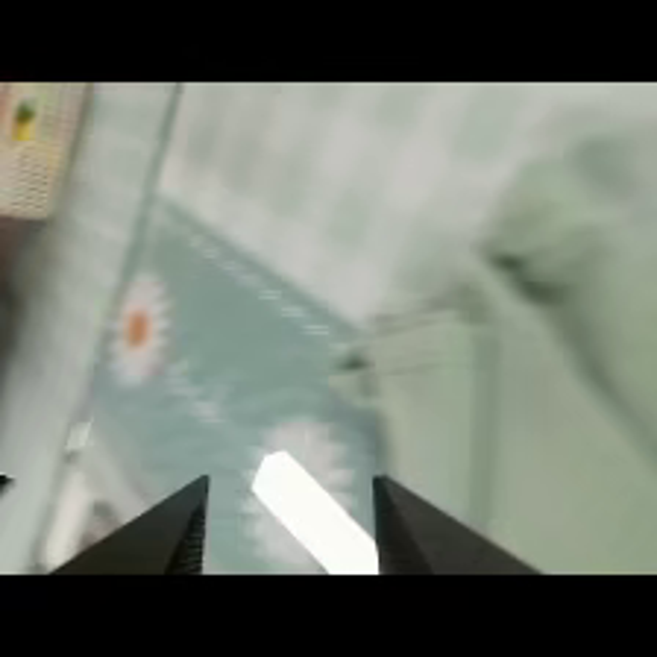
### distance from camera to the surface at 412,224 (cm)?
It's about 41.6 cm away.

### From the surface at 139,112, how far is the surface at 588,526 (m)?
Around 0.594 m.

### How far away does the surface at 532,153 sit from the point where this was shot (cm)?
About 35.2 cm.

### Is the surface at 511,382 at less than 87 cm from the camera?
yes

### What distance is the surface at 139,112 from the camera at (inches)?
Its depth is about 27.8 in.

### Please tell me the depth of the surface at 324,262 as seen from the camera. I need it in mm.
Around 480 mm.

